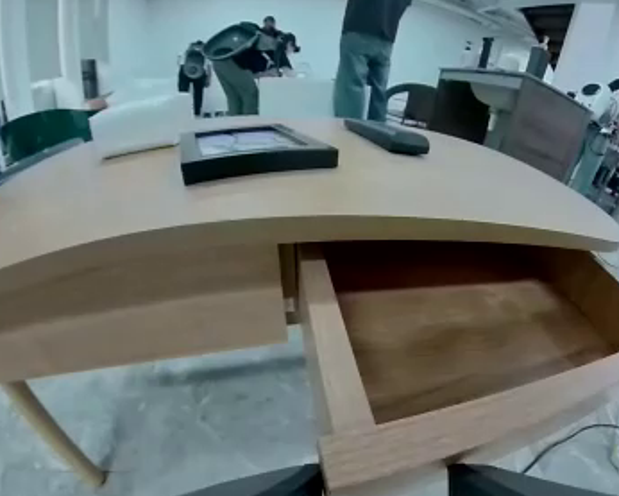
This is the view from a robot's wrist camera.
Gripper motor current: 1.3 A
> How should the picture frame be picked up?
Grip it by its edges
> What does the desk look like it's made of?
It seems to be made of light-coloured wood.
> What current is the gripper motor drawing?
The gripper motor is drawing 1.3 A.
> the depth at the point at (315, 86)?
183.4 cm
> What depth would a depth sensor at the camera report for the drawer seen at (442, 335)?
15.4 cm
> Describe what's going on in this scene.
A curved wooden desk is in front of the camera, with one of its drawers pulled open and a dark frame lying on top. Several people are standing in the bright room behind it.
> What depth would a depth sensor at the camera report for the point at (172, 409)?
48.3 cm
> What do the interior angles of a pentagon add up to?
540 degrees
